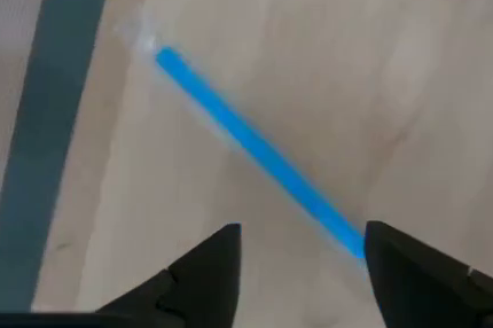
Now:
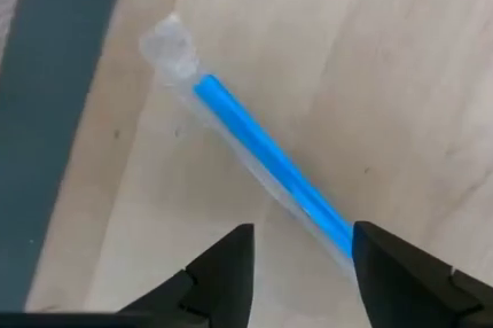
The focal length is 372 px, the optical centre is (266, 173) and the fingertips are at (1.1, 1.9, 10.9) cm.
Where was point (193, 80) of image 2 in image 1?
[154, 51]
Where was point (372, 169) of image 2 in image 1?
[308, 122]
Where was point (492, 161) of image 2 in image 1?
[416, 110]
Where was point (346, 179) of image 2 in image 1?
[288, 130]
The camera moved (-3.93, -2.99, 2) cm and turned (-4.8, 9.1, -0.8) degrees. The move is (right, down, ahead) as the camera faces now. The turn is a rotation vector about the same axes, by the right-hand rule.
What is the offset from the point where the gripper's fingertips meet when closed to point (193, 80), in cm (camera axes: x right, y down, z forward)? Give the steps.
In image 1: (154, 51)
Lens distortion: small
With the camera's turn undone = (154, 51) rotated by (4.8, -9.1, 0.8) degrees = (83, 4)
Parallax in x = 83 - 193 = -110 px
Pixels from centre = 83 - 266 = -183 px
Depth = (focal length × move right - pixels from centre × move ahead) / parallax = (372 × (-3.93) - (-183) × 2) / (-110) = (-1461.96 - (-366)) / (-110) = -1095.96 / (-110) = 10.0 cm
Right of the camera = (x - centre x) × depth / focal length = (193 - 266) × 10.0 / 372 = -2.0 cm
Down from the camera = (y - centre y) × depth / focal length = (80 - 173) × 10.0 / 372 = -2.5 cm
Offset = (right, down, depth) - fingertips = (-2.0, -2.5, 10.0) - (1.1, 1.9, 10.9) = (-3.1, -4.4, -0.9) cm
Between the fingers? no
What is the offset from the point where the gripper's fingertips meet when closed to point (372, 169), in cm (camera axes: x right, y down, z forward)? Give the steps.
In image 1: (308, 122)
Lens distortion: small
With the camera's turn undone = (308, 122) rotated by (4.8, -9.1, 0.8) degrees = (250, 90)
Parallax in x = 250 - 372 = -122 px
Pixels from centre = 250 - 266 = -16 px
Depth = (focal length × move right - pixels from centre × move ahead) / parallax = (372 × (-3.93) - (-16) × 2) / (-122) = (-1461.96 - (-32)) / (-122) = -1429.96 / (-122) = 11.7 cm
Right of the camera = (x - centre x) × depth / focal length = (372 - 266) × 11.7 / 372 = 3.3 cm
Down from the camera = (y - centre y) × depth / focal length = (169 - 173) × 11.7 / 372 = -0.1 cm
Offset = (right, down, depth) - fingertips = (3.3, -0.1, 11.7) - (1.1, 1.9, 10.9) = (2.2, -2.0, 0.8) cm
Between the fingers? maybe
